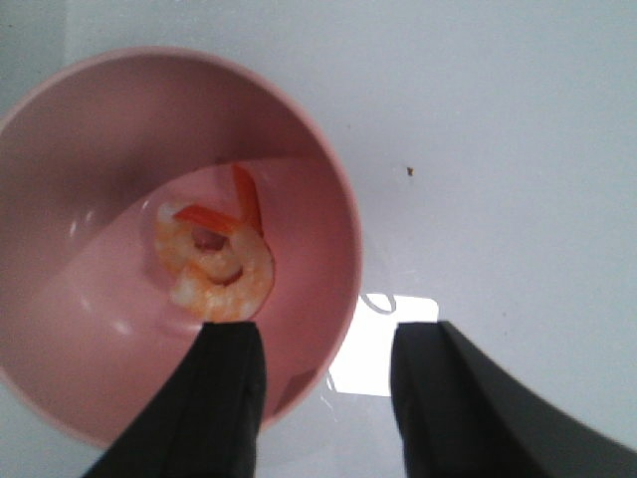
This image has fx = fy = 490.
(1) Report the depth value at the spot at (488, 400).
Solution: Around 7.8 cm.
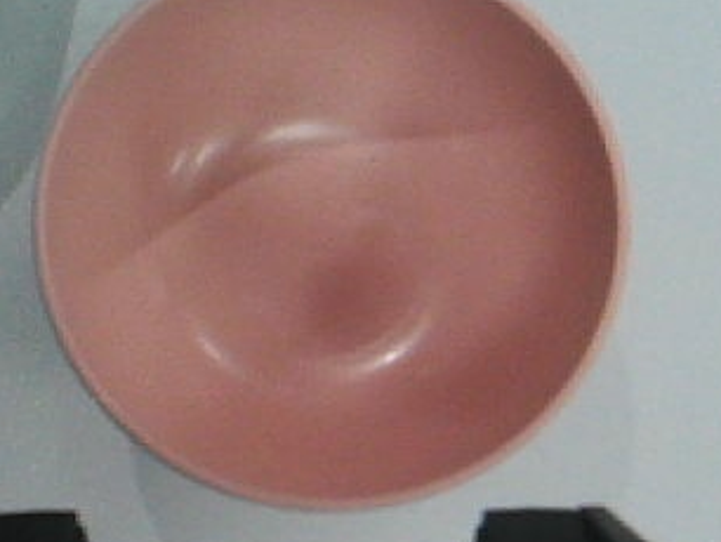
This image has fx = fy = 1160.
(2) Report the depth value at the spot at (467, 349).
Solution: Around 29.2 cm.
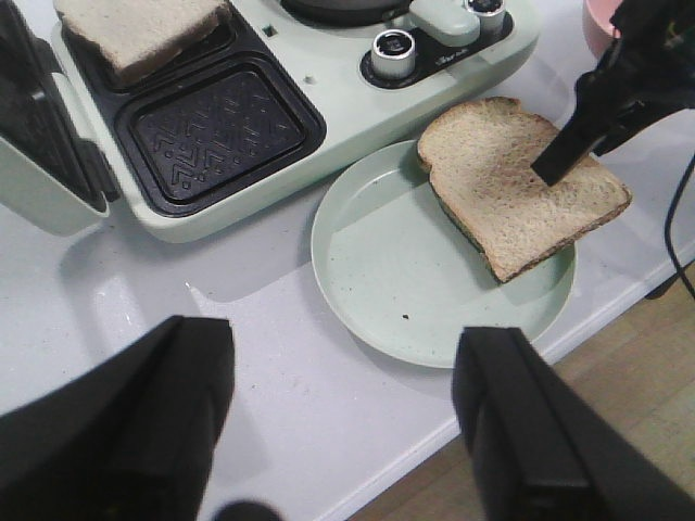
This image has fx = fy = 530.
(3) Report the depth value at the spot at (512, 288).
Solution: Around 37.8 cm.
